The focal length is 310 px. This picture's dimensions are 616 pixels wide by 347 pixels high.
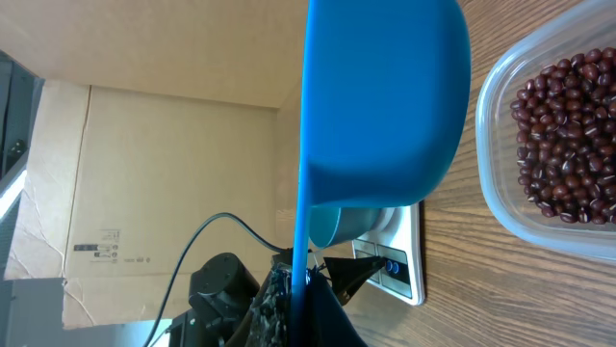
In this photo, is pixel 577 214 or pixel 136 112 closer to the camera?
pixel 577 214

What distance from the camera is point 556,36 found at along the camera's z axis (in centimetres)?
16.0

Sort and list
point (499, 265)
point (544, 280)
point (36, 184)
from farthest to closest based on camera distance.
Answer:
point (36, 184), point (499, 265), point (544, 280)

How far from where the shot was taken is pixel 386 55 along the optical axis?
9.1 centimetres

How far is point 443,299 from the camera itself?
32.6 cm

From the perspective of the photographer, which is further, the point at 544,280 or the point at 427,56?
the point at 544,280

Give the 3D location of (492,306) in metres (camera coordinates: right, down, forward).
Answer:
(0.163, 0.117, 0.270)

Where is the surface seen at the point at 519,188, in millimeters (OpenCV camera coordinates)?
(132, 10, 192)

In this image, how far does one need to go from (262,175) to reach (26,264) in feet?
2.570

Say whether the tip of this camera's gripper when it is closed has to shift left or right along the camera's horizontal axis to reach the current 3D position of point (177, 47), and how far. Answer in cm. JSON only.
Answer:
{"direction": "left", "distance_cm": 31.4}

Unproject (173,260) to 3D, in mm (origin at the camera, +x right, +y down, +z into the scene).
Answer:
(-459, 309, 1083)

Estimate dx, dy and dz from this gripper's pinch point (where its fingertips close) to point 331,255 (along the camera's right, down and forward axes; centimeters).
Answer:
(5.3, 13.3, 53.2)

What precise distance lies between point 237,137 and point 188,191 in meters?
0.270

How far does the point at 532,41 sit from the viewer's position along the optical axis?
16.9 centimetres

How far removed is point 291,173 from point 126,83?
1.855 feet

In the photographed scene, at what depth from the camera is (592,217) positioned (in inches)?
6.42

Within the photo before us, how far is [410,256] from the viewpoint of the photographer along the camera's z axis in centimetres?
35.0

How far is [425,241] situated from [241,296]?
22.0 cm

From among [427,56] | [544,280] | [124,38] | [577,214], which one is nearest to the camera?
[427,56]

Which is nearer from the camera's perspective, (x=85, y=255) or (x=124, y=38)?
(x=124, y=38)

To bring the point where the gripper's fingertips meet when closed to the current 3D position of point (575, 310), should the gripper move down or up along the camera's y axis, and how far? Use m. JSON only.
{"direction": "down", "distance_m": 0.058}

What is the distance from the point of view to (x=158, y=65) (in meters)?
0.837

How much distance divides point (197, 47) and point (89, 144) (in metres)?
0.553

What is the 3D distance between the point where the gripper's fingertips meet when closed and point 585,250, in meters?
0.140

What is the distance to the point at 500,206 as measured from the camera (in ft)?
0.606

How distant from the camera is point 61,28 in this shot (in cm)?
66.4

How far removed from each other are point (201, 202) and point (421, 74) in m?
1.128
